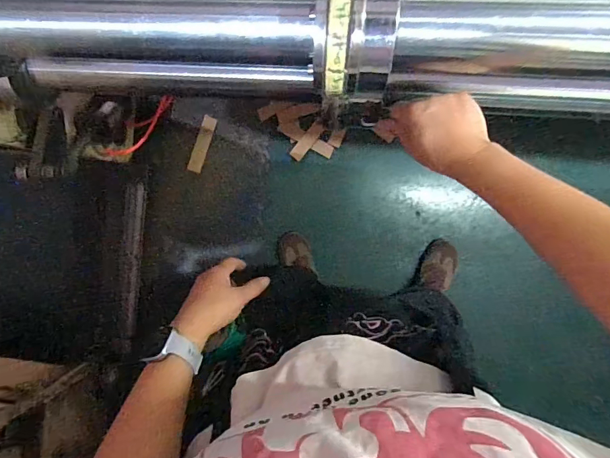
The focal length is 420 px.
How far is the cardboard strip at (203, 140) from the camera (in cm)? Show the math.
Endpoints: (211, 116), (192, 173)
Physical size: about 18.6 cm
Size in pixels = sqrt((211 - 192)^2 + (173 - 116)^2) = 60 px
Distance from the camera = focal length * physical size / size in pixels = 420 * 18.6 / 60 = 130.2 cm
